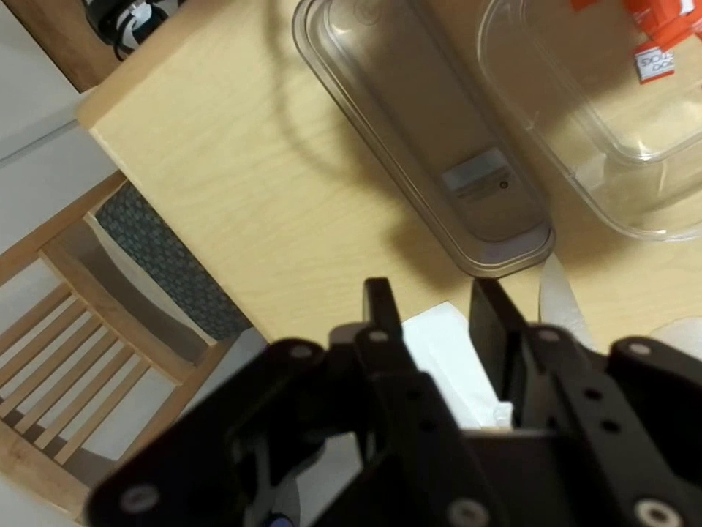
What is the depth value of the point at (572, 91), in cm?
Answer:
Approx. 38.5 centimeters
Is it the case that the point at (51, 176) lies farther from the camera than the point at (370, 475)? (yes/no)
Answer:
Yes
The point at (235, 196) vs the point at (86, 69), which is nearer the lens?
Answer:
The point at (235, 196)
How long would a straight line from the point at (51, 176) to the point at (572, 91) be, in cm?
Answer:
Approx. 121.5 centimeters
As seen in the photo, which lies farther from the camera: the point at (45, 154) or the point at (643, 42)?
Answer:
The point at (45, 154)
